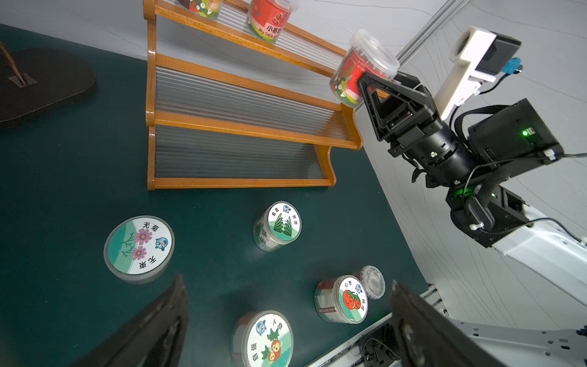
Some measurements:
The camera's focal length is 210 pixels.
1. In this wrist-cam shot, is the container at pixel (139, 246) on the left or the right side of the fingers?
Confirmed: left.
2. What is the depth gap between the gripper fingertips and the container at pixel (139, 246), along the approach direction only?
Close to 6.2 inches.
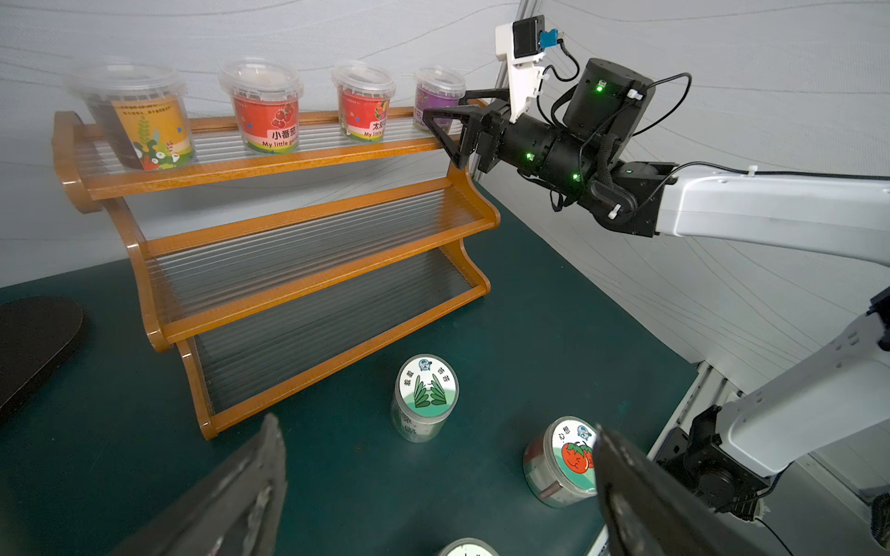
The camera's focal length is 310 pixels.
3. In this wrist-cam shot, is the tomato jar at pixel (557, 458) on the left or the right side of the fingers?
Confirmed: right.
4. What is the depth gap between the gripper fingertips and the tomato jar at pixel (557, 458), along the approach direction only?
Close to 7.1 inches.
